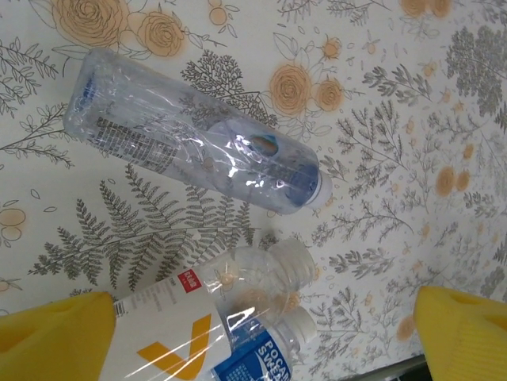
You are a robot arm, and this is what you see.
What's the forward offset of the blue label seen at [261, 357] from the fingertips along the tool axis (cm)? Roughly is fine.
8 centimetres
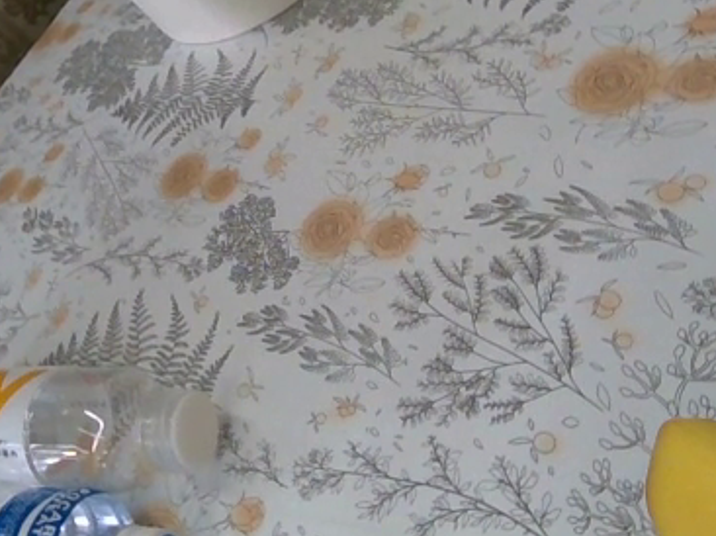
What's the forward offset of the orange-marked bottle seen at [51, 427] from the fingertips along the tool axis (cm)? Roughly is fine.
23 centimetres
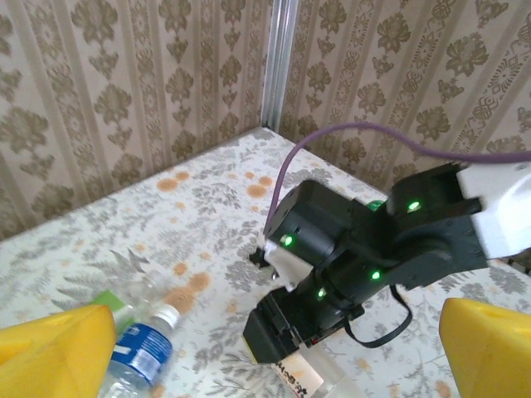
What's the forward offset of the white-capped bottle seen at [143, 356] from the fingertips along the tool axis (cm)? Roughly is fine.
17 centimetres
